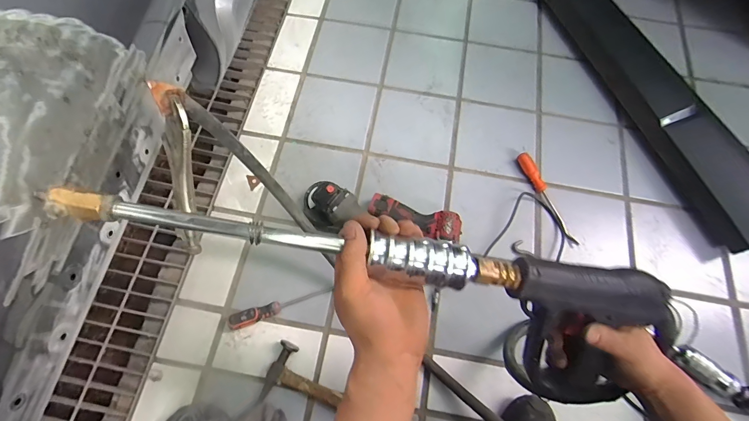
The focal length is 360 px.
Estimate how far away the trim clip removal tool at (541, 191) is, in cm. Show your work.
Opposite edges: (520, 153), (577, 245)
Real size across the view ≈ 25.0 cm
Apparent size = sqrt((577 - 520)^2 + (245 - 153)^2) = 108 px
Distance = focal length * real size / apparent size = 360 * 25.0 / 108 = 83.3 cm
